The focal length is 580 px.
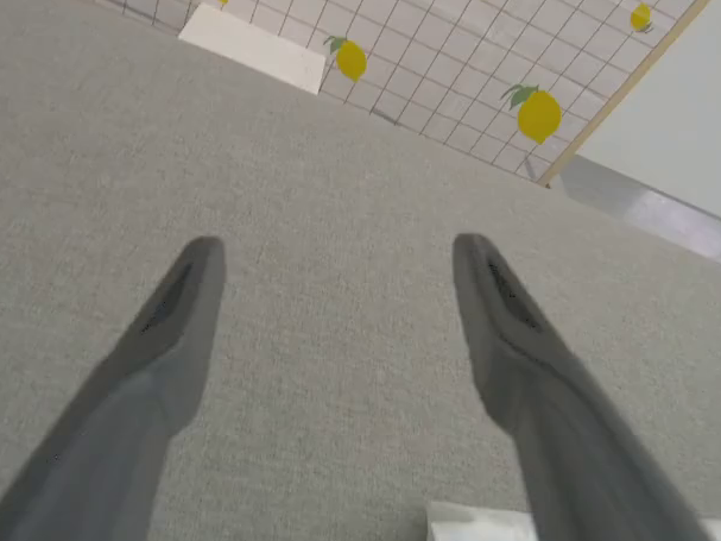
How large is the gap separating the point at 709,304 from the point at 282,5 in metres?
0.697

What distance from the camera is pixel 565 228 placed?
1.520 ft

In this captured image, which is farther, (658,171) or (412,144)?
(658,171)

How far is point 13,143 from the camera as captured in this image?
285mm

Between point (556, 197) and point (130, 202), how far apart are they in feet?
1.130

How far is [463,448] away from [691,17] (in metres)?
0.841

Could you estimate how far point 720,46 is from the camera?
1062 mm

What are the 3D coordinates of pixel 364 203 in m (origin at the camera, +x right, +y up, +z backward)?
(0.002, 0.044, -0.373)

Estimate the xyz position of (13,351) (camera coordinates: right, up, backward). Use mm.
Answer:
(-137, -32, -223)

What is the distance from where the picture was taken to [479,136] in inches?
39.89

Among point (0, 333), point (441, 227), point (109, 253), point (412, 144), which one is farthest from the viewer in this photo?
point (412, 144)

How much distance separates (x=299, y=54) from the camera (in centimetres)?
89.3

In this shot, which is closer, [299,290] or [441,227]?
[299,290]

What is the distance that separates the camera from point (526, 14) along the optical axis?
0.856 meters

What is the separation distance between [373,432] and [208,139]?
200mm

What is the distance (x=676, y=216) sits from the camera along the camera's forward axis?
1.302 m

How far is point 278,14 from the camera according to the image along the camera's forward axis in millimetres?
869

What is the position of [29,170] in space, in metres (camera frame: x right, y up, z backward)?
(-0.167, 0.050, -0.278)

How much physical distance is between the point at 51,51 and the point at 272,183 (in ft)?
0.548

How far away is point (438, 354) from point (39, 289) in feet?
0.646

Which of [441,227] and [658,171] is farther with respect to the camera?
[658,171]

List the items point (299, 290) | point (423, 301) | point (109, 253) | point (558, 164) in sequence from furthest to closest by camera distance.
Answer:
point (558, 164) > point (423, 301) > point (299, 290) > point (109, 253)

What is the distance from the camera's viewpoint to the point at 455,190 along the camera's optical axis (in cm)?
43.0
